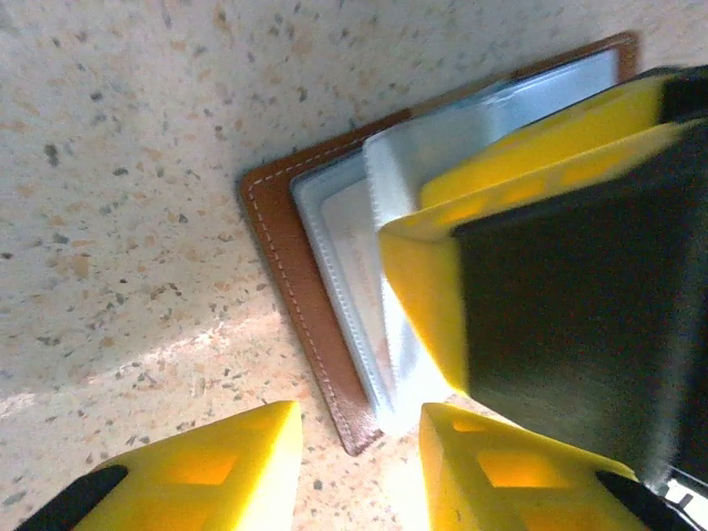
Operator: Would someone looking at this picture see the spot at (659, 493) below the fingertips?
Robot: Yes.
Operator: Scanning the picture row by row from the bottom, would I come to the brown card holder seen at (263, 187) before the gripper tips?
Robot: No.
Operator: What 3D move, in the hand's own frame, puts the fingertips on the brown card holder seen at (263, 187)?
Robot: Left by 25 mm; up by 41 mm; forward by 38 mm.
